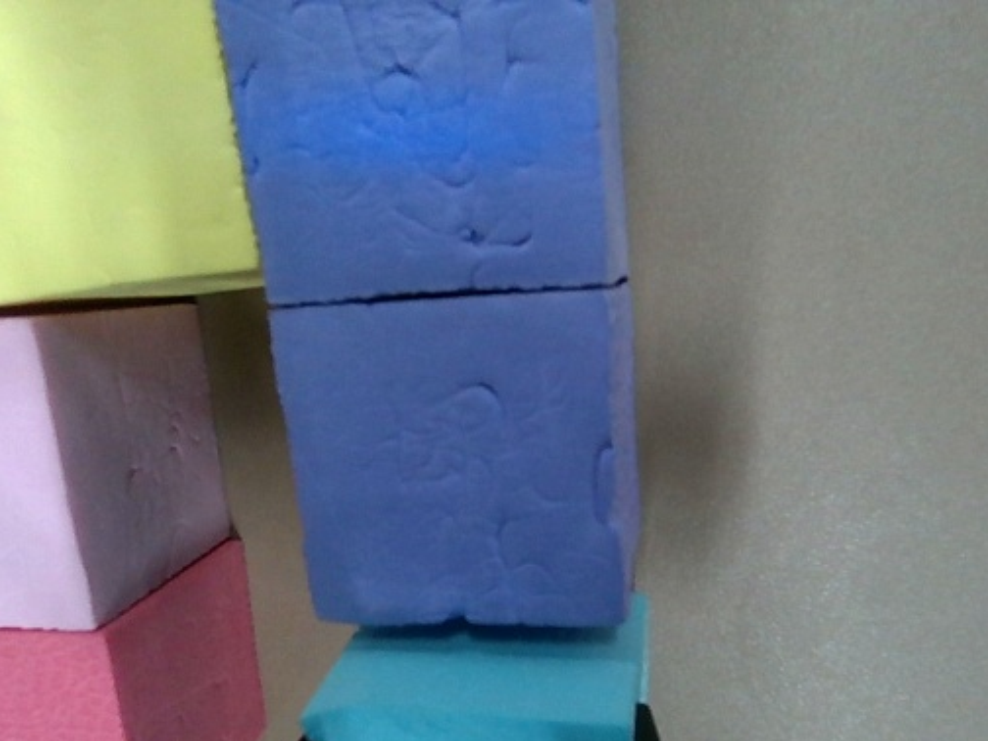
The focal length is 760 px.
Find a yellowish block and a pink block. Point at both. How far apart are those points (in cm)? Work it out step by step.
Yellowish block: at (69, 126), depth ≈ 12.5 cm
Pink block: at (61, 461), depth ≈ 14.2 cm
Gap in the image plane ≈ 5.6 cm
Depth gap = 14.2 − 12.5 = 1.7 cm
Straight-line distance = √(gap in the image plane² + depth gap²) = √(5.6² + 1.7²) = 5.9 cm
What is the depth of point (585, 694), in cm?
13.0
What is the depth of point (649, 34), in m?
0.159
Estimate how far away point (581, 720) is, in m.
0.125
